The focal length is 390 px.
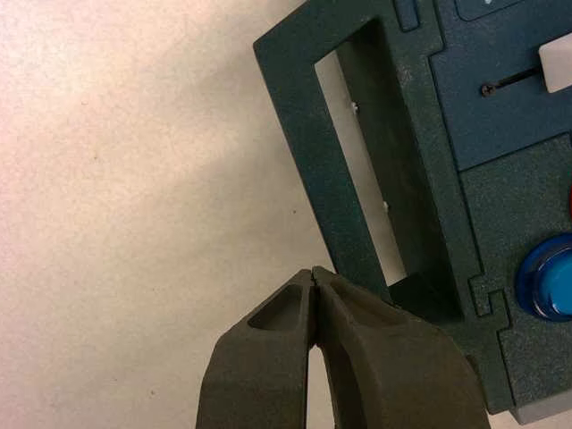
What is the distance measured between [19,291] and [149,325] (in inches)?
2.93

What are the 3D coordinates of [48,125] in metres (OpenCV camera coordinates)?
(-0.120, -0.045, 0.196)

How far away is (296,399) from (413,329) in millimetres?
32

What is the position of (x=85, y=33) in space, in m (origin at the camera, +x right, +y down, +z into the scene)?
(-0.097, -0.087, 0.186)

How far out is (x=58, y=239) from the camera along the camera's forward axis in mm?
211

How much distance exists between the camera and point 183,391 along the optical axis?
239 mm

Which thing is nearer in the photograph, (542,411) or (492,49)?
(492,49)

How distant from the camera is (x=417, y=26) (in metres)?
0.110

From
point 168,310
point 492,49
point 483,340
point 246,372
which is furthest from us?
point 168,310

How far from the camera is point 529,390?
14.5 cm

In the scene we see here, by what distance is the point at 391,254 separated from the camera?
8.52 inches

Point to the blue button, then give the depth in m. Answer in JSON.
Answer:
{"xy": [567, 276], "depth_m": 0.126}

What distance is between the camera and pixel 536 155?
122 mm

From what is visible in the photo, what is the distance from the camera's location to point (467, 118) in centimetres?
11.7

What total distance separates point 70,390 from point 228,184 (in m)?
0.162

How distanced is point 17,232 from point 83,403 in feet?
0.371

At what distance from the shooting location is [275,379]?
7.0 cm

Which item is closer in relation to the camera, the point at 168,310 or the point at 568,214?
the point at 568,214
